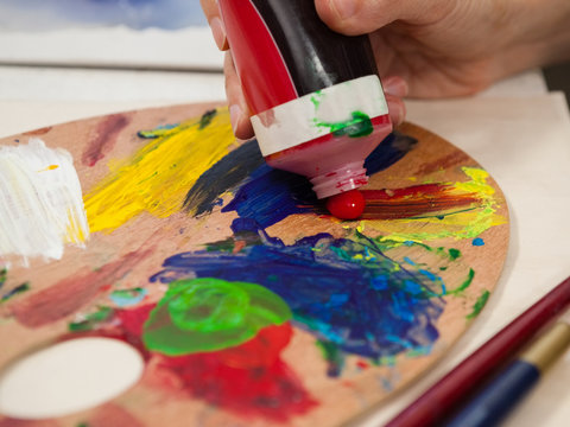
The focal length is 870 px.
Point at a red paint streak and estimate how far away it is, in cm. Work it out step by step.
Position in the image: (245, 377)
Opposite edges: (158, 365), (316, 403)
Apparent size = √((316 - 158)² + (403 - 365)²) = 163 px
Actual size ≈ 4.6 cm
Depth = focal length · actual size / apparent size = 870 · 4.6 / 163 = 24.6 cm
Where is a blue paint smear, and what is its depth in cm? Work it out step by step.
Position in the image: (325, 287)
Opposite edges: (171, 256), (435, 320)
Apparent size = √((435 - 171)² + (320 - 256)²) = 272 px
Actual size ≈ 8.6 cm
Depth = focal length · actual size / apparent size = 870 · 8.6 / 272 = 27.5 cm
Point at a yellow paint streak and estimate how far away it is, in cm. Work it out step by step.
Position in the image: (158, 173)
Opposite edges: (89, 222), (229, 125)
Apparent size = √((229 - 89)² + (222 - 125)²) = 170 px
Actual size ≈ 6.5 cm
Depth = focal length · actual size / apparent size = 870 · 6.5 / 170 = 33.3 cm
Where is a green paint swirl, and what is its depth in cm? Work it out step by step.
Position in the image: (210, 316)
Opposite edges: (144, 327), (286, 304)
Apparent size = √((286 - 144)² + (327 - 304)²) = 144 px
Actual size ≈ 4.4 cm
Depth = focal length · actual size / apparent size = 870 · 4.4 / 144 = 26.6 cm
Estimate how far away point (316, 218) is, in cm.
31.3
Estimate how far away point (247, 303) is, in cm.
27.0
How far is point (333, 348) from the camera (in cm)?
25.6
